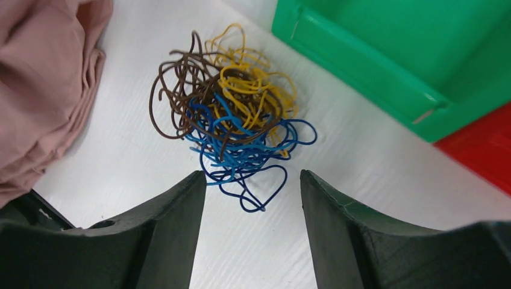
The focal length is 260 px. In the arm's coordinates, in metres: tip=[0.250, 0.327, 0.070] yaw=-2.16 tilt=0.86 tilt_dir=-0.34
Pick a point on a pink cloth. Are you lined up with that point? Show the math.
Pink cloth: at (52, 61)
Where the gripper would land if it went straight down: (267, 165)
Offset right in the image: about -0.213 m
Offset up in the image: about 0.091 m
Image right, in the arm's axes = (cos(yaw), sin(yaw)) = (cos(-2.16), sin(-2.16)) = (-0.556, -0.831)
Image up, in the arm's axes = (-sin(yaw), cos(yaw)) = (0.831, -0.556)
Move = offset right * image right + offset up * image up = -0.213 * (-0.556, -0.831) + 0.091 * (0.831, -0.556) = (0.194, 0.126) m
New position = tip + move = (0.250, 0.327) + (0.194, 0.126) = (0.444, 0.453) m
Distance to move = sqrt(0.194^2 + 0.126^2) = 0.231 m
Lined up (within 0.02 m)? 0.231 >= 0.02, so no
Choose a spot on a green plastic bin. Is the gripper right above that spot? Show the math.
Green plastic bin: at (419, 51)
Where the gripper would land if it went straight down: (267, 165)
Offset right in the image: about 0.101 m
Offset up in the image: about 0.078 m
Image right, in the arm's axes = (cos(yaw), sin(yaw)) = (cos(-2.16), sin(-2.16)) = (-0.556, -0.831)
Image up, in the arm's axes = (-sin(yaw), cos(yaw)) = (0.831, -0.556)
Move = offset right * image right + offset up * image up = 0.101 * (-0.556, -0.831) + 0.078 * (0.831, -0.556) = (0.009, -0.127) m
New position = tip + move = (0.250, 0.327) + (0.009, -0.127) = (0.259, 0.200) m
Distance to move = sqrt(0.009^2 + (-0.127)^2) = 0.127 m
Lined up (within 0.02 m)? 0.127 >= 0.02, so no
